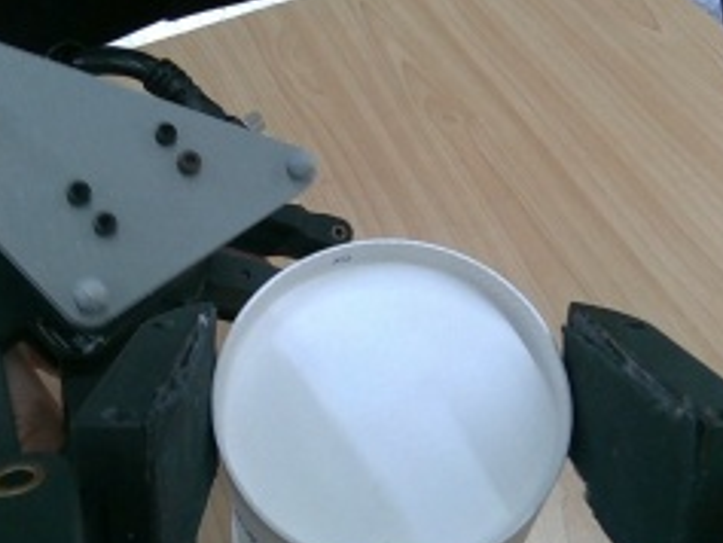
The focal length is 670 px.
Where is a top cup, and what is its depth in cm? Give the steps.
Location: (388, 419)
Opposite edges: (214, 377), (528, 527)
Size in pixels = sqrt((528 - 214)**2 + (527 - 377)**2) = 348 px
Real size ~ 4.5 cm
Depth = focal length * real size / size in pixels = 670 * 4.5 / 348 = 8.7 cm
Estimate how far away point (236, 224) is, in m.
0.139
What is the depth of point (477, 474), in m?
0.085
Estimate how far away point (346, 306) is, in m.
0.100
